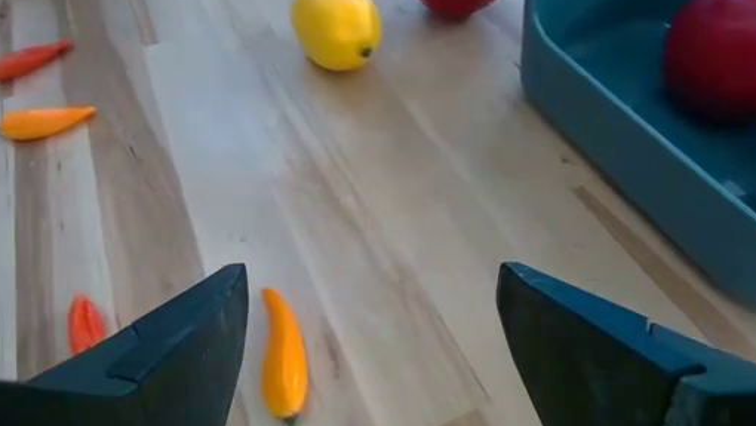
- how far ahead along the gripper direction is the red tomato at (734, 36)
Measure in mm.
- 130 millimeters
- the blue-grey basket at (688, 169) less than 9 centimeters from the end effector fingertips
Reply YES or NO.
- NO
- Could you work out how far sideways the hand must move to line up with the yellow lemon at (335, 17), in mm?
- left by 11 millimeters
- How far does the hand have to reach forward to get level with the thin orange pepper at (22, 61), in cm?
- 23.9 centimeters
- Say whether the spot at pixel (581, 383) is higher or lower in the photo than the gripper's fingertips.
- lower
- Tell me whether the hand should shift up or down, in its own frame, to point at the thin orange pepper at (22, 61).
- up
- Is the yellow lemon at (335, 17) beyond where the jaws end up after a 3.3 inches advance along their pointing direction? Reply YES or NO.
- YES
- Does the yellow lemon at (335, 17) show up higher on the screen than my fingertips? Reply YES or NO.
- YES
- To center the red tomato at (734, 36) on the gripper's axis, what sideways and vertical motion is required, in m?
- right by 0.168 meters, then up by 0.050 meters
